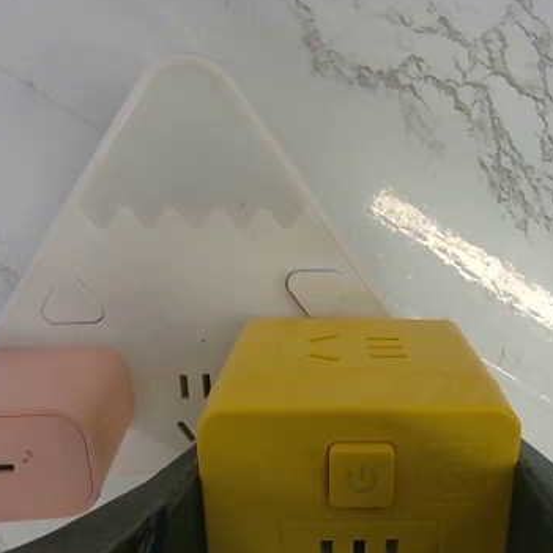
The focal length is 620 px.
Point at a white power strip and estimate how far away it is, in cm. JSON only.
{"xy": [191, 233], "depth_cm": 16.0}
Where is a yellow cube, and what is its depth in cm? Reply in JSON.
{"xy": [358, 441], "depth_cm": 10.9}
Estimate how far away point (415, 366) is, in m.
0.128
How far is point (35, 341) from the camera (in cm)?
16.2
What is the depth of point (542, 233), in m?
0.222
